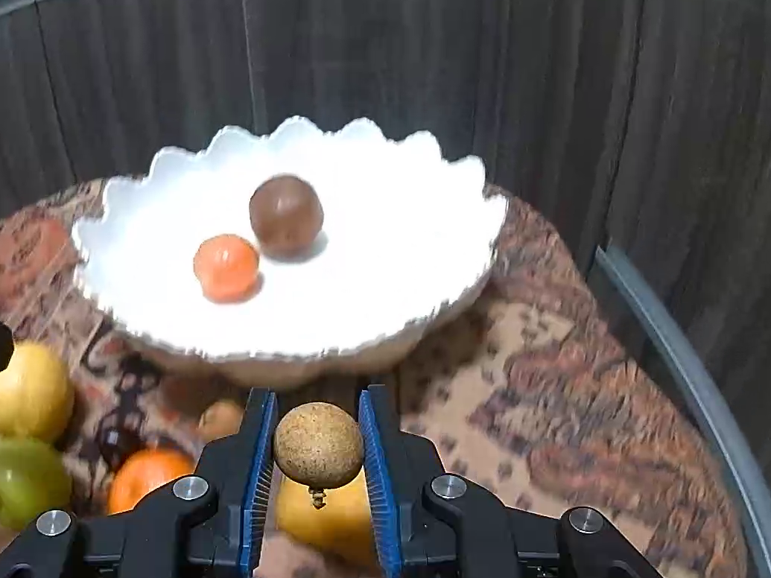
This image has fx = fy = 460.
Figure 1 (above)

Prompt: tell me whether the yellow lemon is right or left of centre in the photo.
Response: Left.

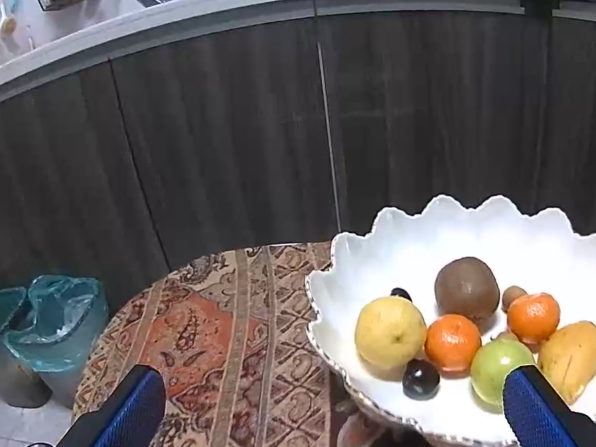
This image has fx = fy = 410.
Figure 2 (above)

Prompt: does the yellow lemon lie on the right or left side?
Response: Right.

